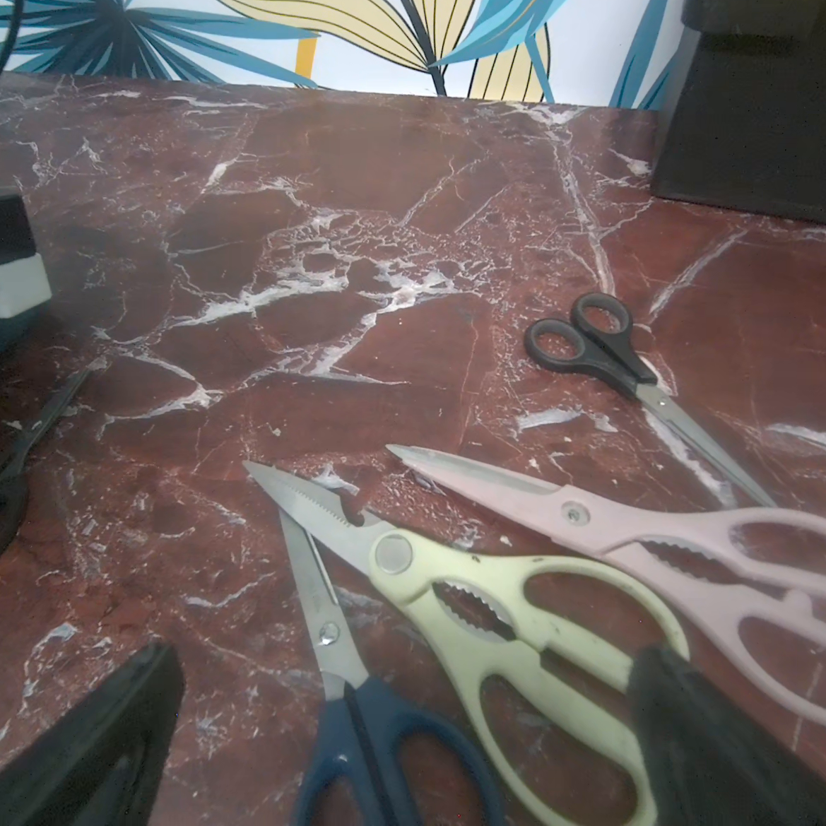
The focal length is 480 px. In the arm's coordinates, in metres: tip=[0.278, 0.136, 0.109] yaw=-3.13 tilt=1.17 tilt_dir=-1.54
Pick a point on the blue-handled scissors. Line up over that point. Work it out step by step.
Blue-handled scissors: at (357, 713)
Where the gripper would land: (414, 737)
Error right in the picture ≈ -0.020 m
Error up in the picture ≈ 0.007 m
Picture right, in the arm's axes = (cos(yaw), sin(yaw)) = (cos(-3.13), sin(-3.13)) = (-1.000, -0.012)
Picture up, in the arm's axes = (-sin(yaw), cos(yaw)) = (0.012, -1.000)
Move = error right × picture right + error up × picture up = -0.020 × (-1.000, -0.012) + 0.007 × (0.012, -1.000) = (0.020, -0.007) m
New position = tip + move = (0.278, 0.136) + (0.020, -0.007) = (0.298, 0.129) m
Distance to move = √(0.020² + (-0.007)²) = 0.021 m
Lined up to begin with (within 0.02 m)? 0.021 ≥ 0.02, so no
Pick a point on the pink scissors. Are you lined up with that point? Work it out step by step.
Pink scissors: at (687, 550)
Where the gripper would land: (414, 737)
Error right in the picture ≈ 0.117 m
Error up in the picture ≈ 0.063 m
Picture right, in the arm's axes = (cos(yaw), sin(yaw)) = (cos(-3.13), sin(-3.13)) = (-1.000, -0.012)
Picture up, in the arm's axes = (-sin(yaw), cos(yaw)) = (0.012, -1.000)
Move = error right × picture right + error up × picture up = 0.117 × (-1.000, -0.012) + 0.063 × (0.012, -1.000) = (-0.116, -0.064) m
New position = tip + move = (0.278, 0.136) + (-0.116, -0.064) = (0.162, 0.072) m
Distance to move = √((-0.116)² + (-0.064)²) = 0.132 m
Lined up (within 0.02 m)? 0.132 ≥ 0.02, so no
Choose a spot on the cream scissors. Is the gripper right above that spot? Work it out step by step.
Cream scissors: at (504, 610)
Where the gripper would land: (414, 737)
Error right in the picture ≈ 0.035 m
Error up in the picture ≈ 0.039 m
Picture right, in the arm's axes = (cos(yaw), sin(yaw)) = (cos(-3.13), sin(-3.13)) = (-1.000, -0.012)
Picture up, in the arm's axes = (-sin(yaw), cos(yaw)) = (0.012, -1.000)
Move = error right × picture right + error up × picture up = 0.035 × (-1.000, -0.012) + 0.039 × (0.012, -1.000) = (-0.035, -0.039) m
New position = tip + move = (0.278, 0.136) + (-0.035, -0.039) = (0.243, 0.097) m
Distance to move = √((-0.035)² + (-0.039)²) = 0.052 m
Lined up (within 0.02 m)? 0.052 ≥ 0.02, so no
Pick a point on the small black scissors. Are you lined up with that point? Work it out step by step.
Small black scissors: at (601, 352)
Where the gripper would land: (414, 737)
Error right in the picture ≈ 0.103 m
Error up in the picture ≈ 0.162 m
Picture right, in the arm's axes = (cos(yaw), sin(yaw)) = (cos(-3.13), sin(-3.13)) = (-1.000, -0.012)
Picture up, in the arm's axes = (-sin(yaw), cos(yaw)) = (0.012, -1.000)
Move = error right × picture right + error up × picture up = 0.103 × (-1.000, -0.012) + 0.162 × (0.012, -1.000) = (-0.101, -0.163) m
New position = tip + move = (0.278, 0.136) + (-0.101, -0.163) = (0.177, -0.027) m
Distance to move = √((-0.101)² + (-0.163)²) = 0.192 m
Lined up (within 0.02 m)? 0.192 ≥ 0.02, so no
